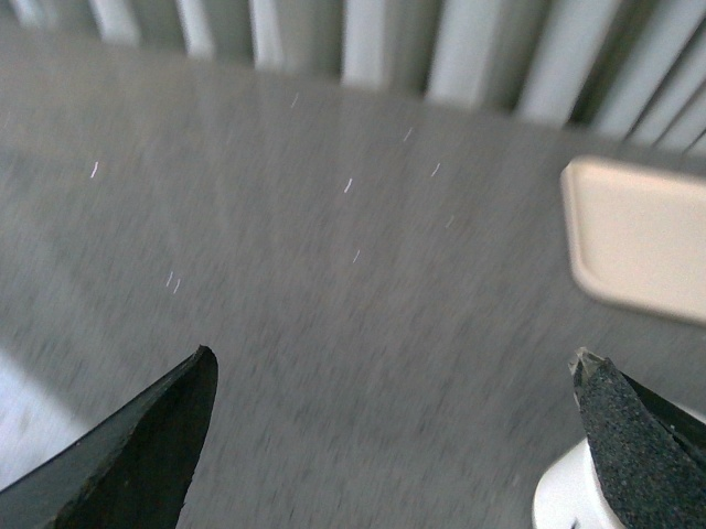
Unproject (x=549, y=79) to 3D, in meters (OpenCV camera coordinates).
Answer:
(0.262, -0.253, 0.578)

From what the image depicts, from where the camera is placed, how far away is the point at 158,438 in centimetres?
7.5

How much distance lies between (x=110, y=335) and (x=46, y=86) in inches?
18.40

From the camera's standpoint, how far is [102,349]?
329 millimetres

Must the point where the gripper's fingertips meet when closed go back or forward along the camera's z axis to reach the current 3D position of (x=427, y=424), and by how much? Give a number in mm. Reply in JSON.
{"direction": "forward", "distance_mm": 201}

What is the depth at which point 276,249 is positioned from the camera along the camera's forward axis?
0.407 meters

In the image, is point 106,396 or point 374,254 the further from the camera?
point 374,254

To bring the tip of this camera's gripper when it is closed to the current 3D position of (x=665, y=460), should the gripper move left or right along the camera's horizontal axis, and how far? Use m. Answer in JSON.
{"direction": "right", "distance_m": 0.044}

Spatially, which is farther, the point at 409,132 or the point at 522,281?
the point at 409,132

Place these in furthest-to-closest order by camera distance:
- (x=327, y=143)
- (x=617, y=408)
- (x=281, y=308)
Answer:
1. (x=327, y=143)
2. (x=281, y=308)
3. (x=617, y=408)

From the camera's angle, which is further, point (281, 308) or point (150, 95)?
point (150, 95)

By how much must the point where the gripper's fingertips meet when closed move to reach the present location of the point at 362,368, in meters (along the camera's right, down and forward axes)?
(-0.001, 0.051, 0.227)

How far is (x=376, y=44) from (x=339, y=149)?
179 millimetres

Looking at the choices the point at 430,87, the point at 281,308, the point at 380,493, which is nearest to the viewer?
the point at 380,493

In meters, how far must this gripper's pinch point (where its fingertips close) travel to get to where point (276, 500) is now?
0.210

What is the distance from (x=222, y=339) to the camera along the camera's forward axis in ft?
1.112

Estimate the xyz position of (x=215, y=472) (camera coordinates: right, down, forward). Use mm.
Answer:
(-86, 127, 275)

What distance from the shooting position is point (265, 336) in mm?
342

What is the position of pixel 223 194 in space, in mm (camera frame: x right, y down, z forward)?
(-134, -80, 459)

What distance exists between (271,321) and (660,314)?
33.3 cm

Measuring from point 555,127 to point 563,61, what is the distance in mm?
83

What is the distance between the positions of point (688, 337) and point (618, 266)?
3.35 inches

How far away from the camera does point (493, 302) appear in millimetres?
378

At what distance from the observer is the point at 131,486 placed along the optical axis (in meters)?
0.069

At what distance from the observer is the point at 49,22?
0.716 m

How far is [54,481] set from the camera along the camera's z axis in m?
0.062

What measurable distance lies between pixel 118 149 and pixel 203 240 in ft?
0.654
